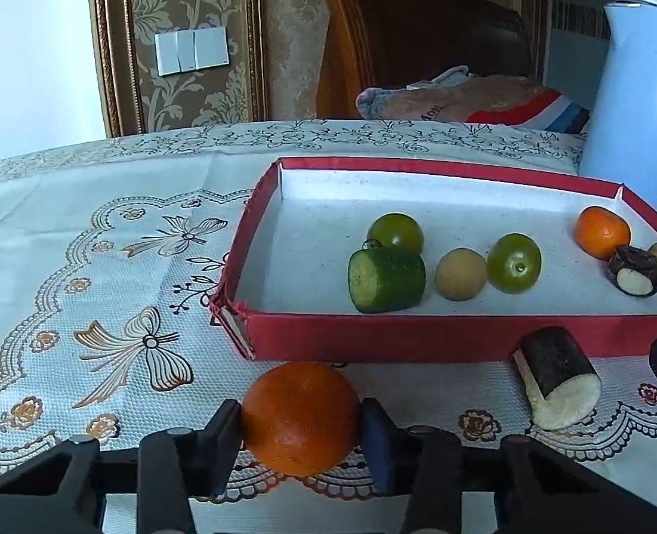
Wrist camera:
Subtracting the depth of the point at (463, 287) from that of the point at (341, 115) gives 96.8 cm.
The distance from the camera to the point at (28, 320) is 22.0 cm.
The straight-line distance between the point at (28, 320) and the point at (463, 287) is 25.1 cm.
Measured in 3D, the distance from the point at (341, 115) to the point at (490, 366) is 111.0 cm.
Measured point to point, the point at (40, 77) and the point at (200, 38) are 34.3 cm apart.
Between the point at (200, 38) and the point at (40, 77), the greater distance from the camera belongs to the point at (200, 38).
